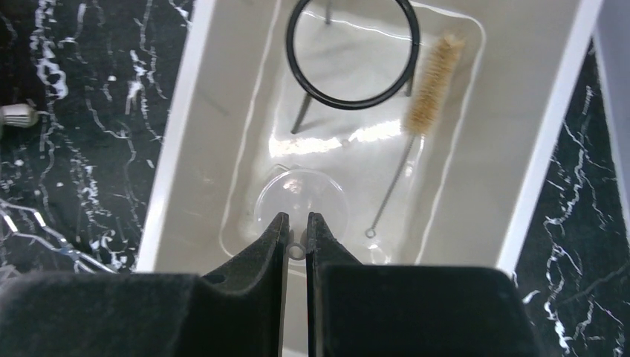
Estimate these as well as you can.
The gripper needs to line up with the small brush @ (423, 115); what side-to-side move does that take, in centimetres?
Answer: right by 11.4
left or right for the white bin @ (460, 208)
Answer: right
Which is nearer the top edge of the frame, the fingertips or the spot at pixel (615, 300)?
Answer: the fingertips
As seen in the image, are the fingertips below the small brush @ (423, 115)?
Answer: yes
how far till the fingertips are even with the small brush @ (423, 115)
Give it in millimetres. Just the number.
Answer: 165
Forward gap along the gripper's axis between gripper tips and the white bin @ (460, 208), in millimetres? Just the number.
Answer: 58
